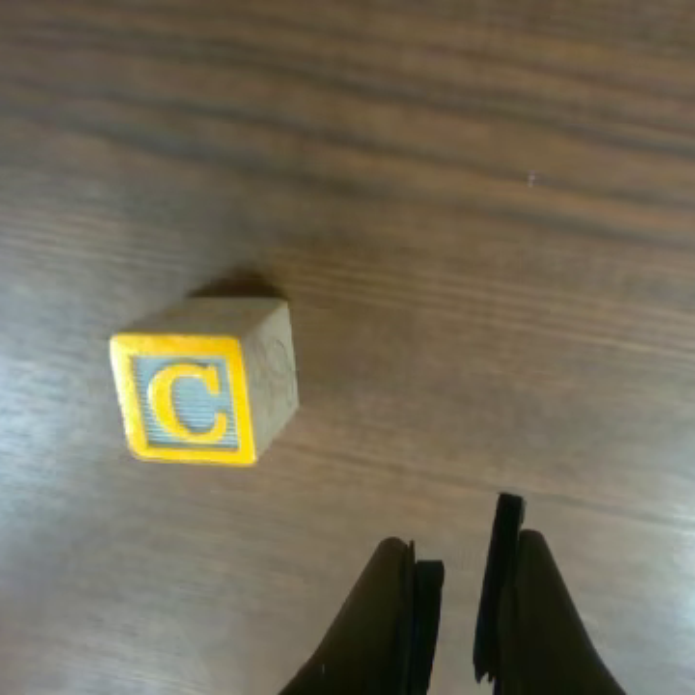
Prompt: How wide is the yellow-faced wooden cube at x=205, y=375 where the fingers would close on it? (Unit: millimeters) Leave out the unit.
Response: 41

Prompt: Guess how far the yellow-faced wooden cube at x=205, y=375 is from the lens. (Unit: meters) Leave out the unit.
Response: 0.131

